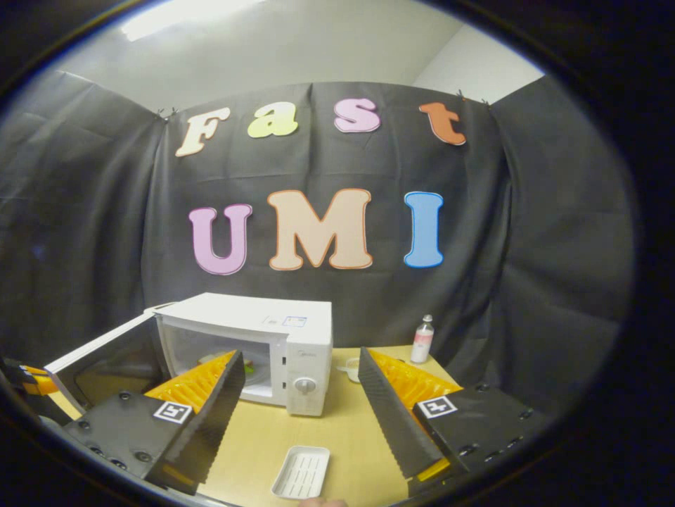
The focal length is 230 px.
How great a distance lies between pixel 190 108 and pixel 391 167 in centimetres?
112.6

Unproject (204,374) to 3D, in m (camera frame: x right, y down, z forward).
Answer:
(-0.072, 0.080, 0.094)

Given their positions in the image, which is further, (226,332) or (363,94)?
(363,94)

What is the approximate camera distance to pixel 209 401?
68 millimetres

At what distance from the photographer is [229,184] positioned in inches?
30.89

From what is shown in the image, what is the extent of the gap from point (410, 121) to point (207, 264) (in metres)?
1.112

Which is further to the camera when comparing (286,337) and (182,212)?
(182,212)

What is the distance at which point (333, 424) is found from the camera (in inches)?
14.44

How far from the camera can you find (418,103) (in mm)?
802

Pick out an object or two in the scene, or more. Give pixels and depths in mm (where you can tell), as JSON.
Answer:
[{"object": "wooden table", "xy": [340, 429]}, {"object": "bottle", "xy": [422, 339], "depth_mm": 655}, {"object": "small cup", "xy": [349, 365], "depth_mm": 634}, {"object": "empty white tray", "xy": [301, 470]}, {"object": "white microwave", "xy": [298, 338], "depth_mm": 370}]

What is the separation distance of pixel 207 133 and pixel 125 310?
1017 millimetres

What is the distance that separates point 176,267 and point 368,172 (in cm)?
89.9

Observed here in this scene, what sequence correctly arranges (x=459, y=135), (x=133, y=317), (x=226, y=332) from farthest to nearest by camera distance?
(x=459, y=135)
(x=133, y=317)
(x=226, y=332)

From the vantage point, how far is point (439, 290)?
0.809 metres

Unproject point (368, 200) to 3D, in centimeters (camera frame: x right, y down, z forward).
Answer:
(11.6, -21.8, 79.7)

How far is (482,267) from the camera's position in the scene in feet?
2.679

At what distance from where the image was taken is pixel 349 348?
31.14 inches

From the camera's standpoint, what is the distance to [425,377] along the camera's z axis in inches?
3.99
